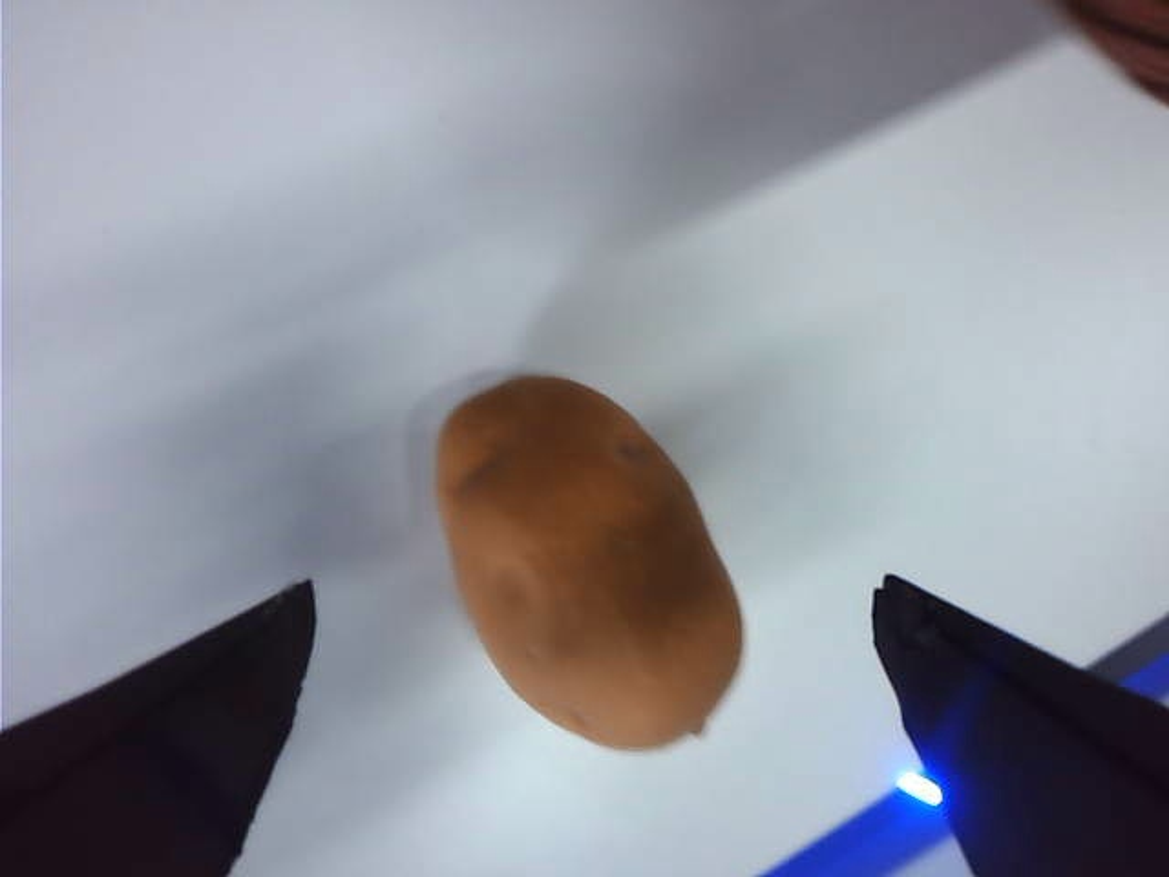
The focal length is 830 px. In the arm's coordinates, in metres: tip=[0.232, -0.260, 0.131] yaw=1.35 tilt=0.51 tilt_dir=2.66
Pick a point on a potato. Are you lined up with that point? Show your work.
Potato: at (587, 560)
Spot straight below the gripper: (576, 596)
Offset right in the image: about 0.003 m
Offset up in the image: about 0.007 m
Image right, in the arm's axes = (cos(yaw), sin(yaw)) = (cos(1.35), sin(1.35)) = (0.219, 0.976)
Image up, in the arm's axes = (-sin(yaw), cos(yaw)) = (-0.976, 0.219)
Move = offset right * image right + offset up * image up = 0.003 * (0.219, 0.976) + 0.007 * (-0.976, 0.219) = (-0.006, 0.004) m
New position = tip + move = (0.232, -0.260) + (-0.006, 0.004) = (0.226, -0.256) m
Length of the move = sqrt((-0.006)^2 + 0.004^2) = 0.007 m
Lined up (within 0.02 m)? 0.007 < 0.02, so yes
